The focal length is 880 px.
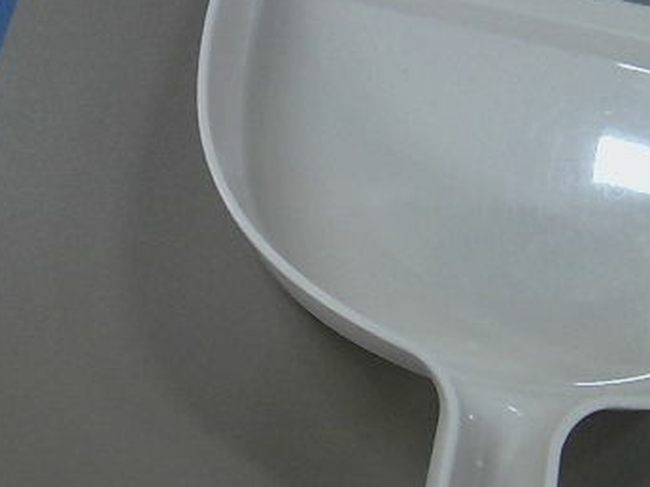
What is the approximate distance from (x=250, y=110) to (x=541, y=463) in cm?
16.0

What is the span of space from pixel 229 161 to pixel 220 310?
2.01 inches

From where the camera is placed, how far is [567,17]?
0.34 m

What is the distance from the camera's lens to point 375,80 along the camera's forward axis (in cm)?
32.7

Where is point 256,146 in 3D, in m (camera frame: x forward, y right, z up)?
(0.315, -0.025, 0.035)

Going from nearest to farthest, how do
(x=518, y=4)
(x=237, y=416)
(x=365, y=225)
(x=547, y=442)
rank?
(x=547, y=442) → (x=237, y=416) → (x=365, y=225) → (x=518, y=4)

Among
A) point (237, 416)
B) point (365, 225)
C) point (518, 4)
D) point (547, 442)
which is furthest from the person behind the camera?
point (518, 4)

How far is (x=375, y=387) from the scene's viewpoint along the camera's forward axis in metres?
0.29

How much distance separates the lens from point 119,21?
330mm

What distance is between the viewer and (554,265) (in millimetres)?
310

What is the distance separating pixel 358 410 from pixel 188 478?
0.06m

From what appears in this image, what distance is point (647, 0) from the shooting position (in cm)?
34.5

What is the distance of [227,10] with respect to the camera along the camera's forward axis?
0.988 ft

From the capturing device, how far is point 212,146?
0.26m

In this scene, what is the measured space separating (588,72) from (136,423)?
0.667ft

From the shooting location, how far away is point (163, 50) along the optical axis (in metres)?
0.33

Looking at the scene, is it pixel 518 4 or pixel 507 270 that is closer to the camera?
pixel 507 270

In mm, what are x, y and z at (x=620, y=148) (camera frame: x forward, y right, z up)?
(325, 103, 33)

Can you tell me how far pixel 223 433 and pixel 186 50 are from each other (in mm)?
142

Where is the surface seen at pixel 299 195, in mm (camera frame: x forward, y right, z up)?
(312, -9, 17)

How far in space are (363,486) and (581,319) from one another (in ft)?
0.30

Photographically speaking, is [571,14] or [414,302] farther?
[571,14]

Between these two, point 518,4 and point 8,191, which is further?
point 518,4
